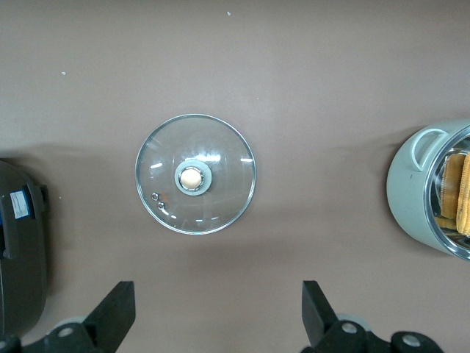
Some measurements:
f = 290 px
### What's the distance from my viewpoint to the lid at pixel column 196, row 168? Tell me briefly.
The camera sees the lid at pixel column 196, row 168 at a depth of 520mm.

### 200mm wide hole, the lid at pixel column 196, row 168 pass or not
nope

